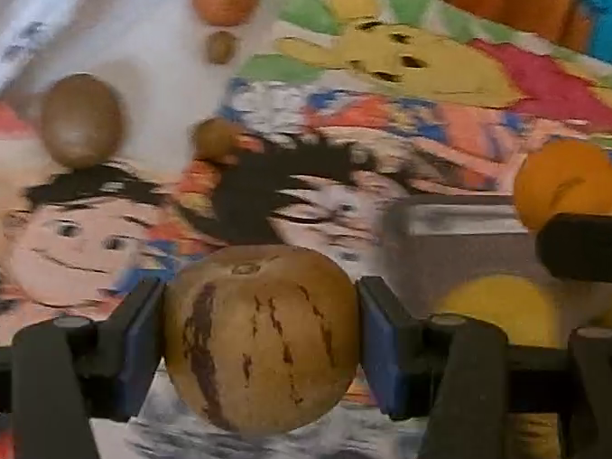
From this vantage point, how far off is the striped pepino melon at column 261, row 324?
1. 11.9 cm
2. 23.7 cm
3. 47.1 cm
1
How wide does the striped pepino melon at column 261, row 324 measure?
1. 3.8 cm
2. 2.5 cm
1
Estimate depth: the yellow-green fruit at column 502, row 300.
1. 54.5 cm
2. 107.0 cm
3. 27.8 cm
3
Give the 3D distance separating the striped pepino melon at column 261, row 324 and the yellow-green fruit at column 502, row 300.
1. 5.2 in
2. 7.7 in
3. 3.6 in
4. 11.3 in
2
